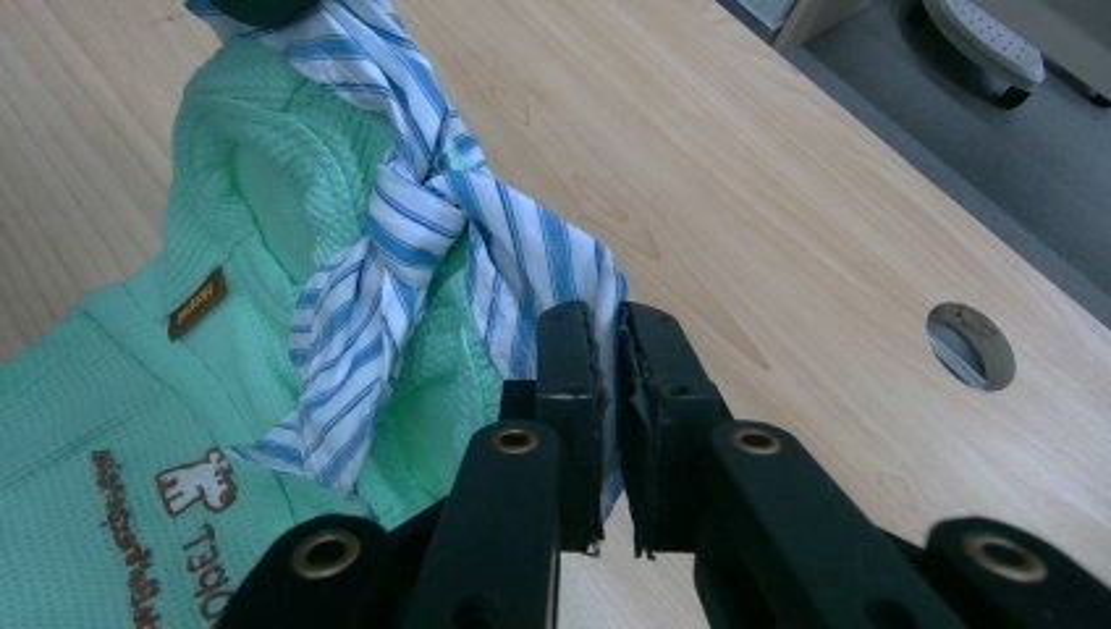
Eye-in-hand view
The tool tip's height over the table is 11.3 cm.
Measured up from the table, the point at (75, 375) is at 0.0 cm.
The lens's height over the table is 21.3 cm.
